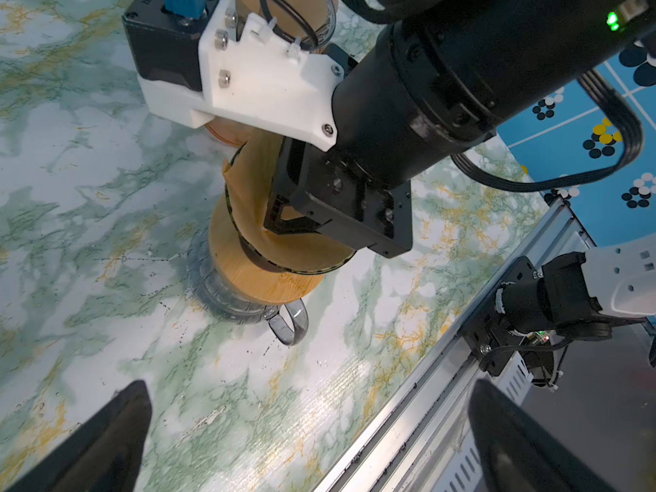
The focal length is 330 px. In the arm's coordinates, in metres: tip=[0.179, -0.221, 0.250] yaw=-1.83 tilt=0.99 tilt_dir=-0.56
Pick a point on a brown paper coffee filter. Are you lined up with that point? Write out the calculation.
Brown paper coffee filter: pixel (286, 251)
Where the gripper would land if it went straight down: (193, 386)
Offset right in the image ≈ 0.021 m
Offset up in the image ≈ 0.067 m
Image right, in the arm's axes = (cos(yaw), sin(yaw)) = (cos(-1.83), sin(-1.83)) = (-0.256, -0.967)
Image up, in the arm's axes = (-sin(yaw), cos(yaw)) = (0.967, -0.256)
Move = offset right * image right + offset up * image up = 0.021 * (-0.256, -0.967) + 0.067 * (0.967, -0.256) = (0.059, -0.037) m
New position = tip + move = (0.179, -0.221) + (0.059, -0.037) = (0.238, -0.258) m
Distance to move = sqrt(0.059^2 + (-0.037)^2) = 0.070 m
Lined up (within 0.02 m)? 0.070 >= 0.02, so no
